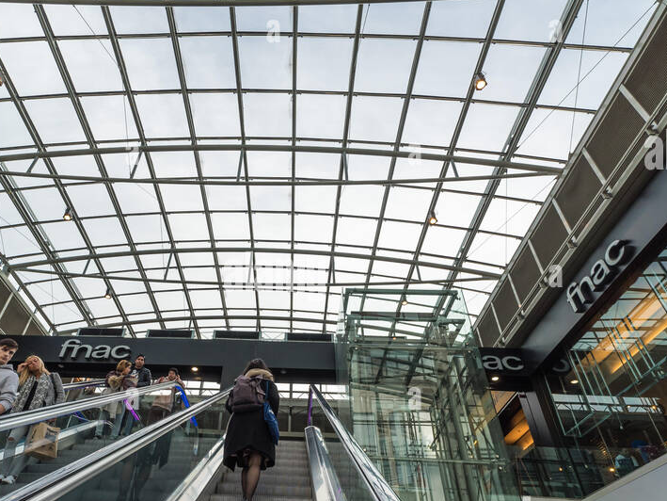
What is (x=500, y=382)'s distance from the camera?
1394 centimetres

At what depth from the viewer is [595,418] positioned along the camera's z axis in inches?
461

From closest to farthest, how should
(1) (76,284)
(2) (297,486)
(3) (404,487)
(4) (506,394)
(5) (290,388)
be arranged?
(3) (404,487) → (2) (297,486) → (4) (506,394) → (1) (76,284) → (5) (290,388)

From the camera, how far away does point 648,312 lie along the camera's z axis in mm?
10447

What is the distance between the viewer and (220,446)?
7.53m

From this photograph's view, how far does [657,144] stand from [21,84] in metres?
13.5

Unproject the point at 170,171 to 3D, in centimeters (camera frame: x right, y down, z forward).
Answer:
(-489, -227, 1653)

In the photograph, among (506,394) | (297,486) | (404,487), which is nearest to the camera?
(404,487)

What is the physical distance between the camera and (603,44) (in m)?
12.9

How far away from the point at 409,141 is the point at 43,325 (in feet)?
50.8

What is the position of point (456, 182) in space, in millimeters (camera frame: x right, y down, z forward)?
(3283, -1762, 16125)

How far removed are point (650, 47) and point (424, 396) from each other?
697 centimetres

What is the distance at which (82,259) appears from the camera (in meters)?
18.8

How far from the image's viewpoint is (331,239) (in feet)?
63.2

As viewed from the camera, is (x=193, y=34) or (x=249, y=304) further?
(x=249, y=304)

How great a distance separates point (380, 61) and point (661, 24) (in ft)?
19.2

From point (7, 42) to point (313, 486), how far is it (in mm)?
12286

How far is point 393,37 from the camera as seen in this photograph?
1359cm

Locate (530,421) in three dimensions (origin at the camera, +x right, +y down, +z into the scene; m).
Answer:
(4.89, 4.36, 14.21)

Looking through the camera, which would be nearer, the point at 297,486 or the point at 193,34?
the point at 297,486

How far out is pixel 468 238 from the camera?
703 inches

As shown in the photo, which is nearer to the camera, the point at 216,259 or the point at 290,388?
the point at 216,259

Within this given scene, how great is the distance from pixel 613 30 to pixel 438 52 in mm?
3445
